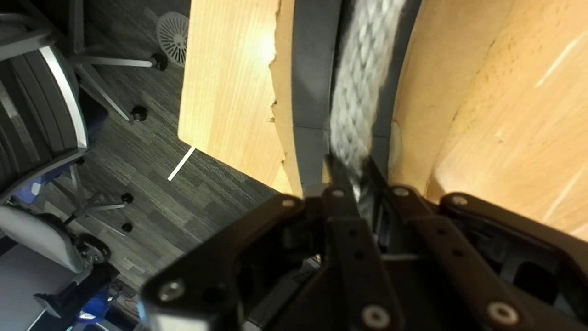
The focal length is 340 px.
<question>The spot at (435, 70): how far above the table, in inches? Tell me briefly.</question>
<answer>Its height is 2.2 inches.</answer>
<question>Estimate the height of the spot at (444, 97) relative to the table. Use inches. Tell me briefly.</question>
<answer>Its height is 2.2 inches.</answer>
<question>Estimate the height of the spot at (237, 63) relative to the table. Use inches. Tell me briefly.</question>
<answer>It's 0.0 inches up.</answer>
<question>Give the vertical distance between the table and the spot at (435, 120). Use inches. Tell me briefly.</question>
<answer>It's 2.2 inches up.</answer>
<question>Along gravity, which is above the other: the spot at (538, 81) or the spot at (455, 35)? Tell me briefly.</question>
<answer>It's the spot at (455, 35).</answer>
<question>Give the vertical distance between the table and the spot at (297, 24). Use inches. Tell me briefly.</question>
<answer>It's 3.0 inches up.</answer>
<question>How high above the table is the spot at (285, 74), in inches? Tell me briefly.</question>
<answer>Its height is 2.3 inches.</answer>
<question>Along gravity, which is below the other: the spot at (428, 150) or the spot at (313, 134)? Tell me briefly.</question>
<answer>It's the spot at (428, 150).</answer>
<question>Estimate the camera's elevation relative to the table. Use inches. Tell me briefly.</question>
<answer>It's 10.2 inches up.</answer>
